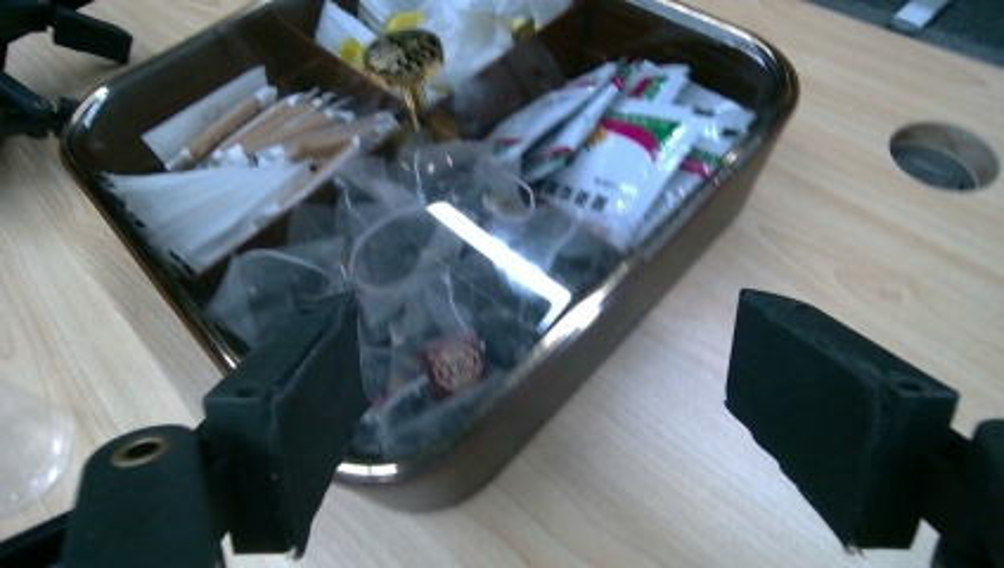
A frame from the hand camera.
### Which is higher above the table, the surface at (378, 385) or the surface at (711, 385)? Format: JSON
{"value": "surface at (378, 385)"}

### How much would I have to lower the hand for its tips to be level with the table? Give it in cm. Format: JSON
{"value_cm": 11.0}

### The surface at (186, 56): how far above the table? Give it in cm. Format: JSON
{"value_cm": 5.9}

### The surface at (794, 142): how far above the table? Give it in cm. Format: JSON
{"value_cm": 0.0}

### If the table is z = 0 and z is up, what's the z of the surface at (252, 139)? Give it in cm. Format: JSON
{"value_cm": 3.7}

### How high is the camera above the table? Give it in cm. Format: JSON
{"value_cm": 21.2}

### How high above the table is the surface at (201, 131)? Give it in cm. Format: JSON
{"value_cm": 3.9}

